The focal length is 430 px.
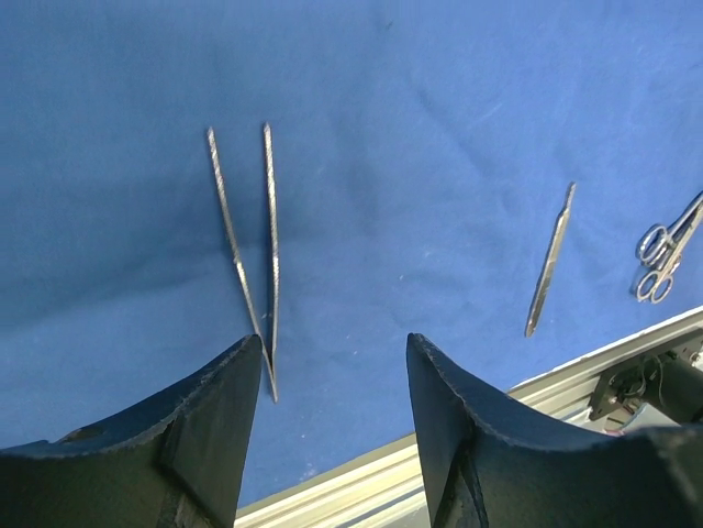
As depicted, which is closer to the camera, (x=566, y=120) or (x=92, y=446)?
(x=92, y=446)

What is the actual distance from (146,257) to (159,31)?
7.8 centimetres

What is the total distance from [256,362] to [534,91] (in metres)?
0.183

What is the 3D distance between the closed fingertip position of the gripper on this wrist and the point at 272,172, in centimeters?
6.9

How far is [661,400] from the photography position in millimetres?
457

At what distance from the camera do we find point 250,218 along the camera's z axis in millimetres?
172

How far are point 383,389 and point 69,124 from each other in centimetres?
21.1

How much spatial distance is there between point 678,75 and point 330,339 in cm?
26.3

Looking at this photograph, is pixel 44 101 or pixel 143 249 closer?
pixel 44 101

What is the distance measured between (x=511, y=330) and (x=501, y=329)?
1.2 cm

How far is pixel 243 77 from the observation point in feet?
0.481

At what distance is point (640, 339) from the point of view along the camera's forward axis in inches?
17.67

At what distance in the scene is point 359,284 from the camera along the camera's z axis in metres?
0.217

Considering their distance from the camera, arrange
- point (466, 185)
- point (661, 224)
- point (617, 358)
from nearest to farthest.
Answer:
point (466, 185) → point (661, 224) → point (617, 358)

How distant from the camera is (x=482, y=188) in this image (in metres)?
0.226

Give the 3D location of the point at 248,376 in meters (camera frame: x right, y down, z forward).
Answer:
(-0.033, 0.033, 0.129)

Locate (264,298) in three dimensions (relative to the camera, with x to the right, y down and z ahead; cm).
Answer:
(-4.3, 1.4, 19.4)

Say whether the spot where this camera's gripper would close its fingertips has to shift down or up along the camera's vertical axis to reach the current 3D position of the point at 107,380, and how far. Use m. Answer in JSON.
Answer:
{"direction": "down", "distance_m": 0.022}

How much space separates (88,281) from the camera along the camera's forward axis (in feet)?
0.507

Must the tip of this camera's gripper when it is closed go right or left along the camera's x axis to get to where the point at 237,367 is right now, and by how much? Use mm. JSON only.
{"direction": "left", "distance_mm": 24}

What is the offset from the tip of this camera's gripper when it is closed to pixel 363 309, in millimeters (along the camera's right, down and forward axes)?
(11, -2, 79)

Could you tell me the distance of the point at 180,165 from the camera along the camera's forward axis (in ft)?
0.494

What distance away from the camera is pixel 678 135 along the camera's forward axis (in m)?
0.291

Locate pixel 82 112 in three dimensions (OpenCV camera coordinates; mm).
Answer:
(-85, -48, 130)

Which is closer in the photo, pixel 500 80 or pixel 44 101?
pixel 44 101

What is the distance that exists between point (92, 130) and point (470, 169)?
163mm

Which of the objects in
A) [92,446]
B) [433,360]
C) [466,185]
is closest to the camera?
[92,446]
